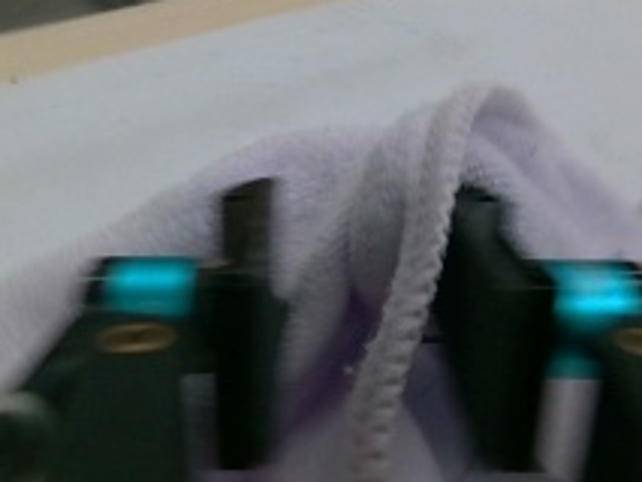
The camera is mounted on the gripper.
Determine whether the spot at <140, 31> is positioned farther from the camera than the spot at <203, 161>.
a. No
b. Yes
b.
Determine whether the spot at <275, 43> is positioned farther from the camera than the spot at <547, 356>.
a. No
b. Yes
b.
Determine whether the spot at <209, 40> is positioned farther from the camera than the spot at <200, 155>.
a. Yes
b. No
a.
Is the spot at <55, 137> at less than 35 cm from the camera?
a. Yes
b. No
a.
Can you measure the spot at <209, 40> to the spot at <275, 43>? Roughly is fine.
3 cm
